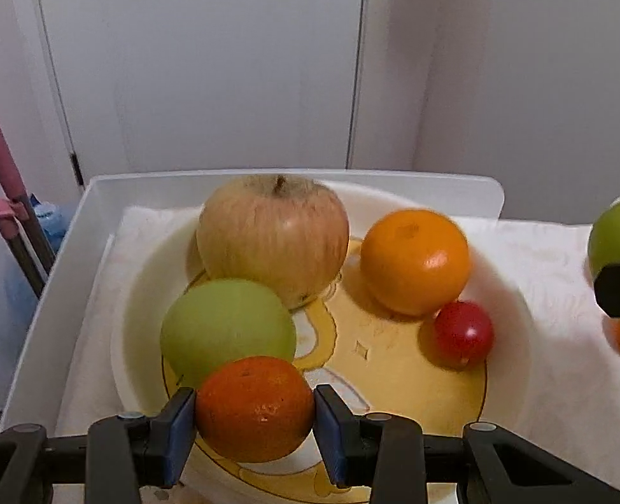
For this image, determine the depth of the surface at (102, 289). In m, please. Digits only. 0.242
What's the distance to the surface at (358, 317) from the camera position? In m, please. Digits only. 0.247
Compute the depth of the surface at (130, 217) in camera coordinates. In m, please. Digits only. 0.281
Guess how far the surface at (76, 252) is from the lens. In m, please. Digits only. 0.233
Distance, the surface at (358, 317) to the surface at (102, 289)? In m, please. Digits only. 0.139
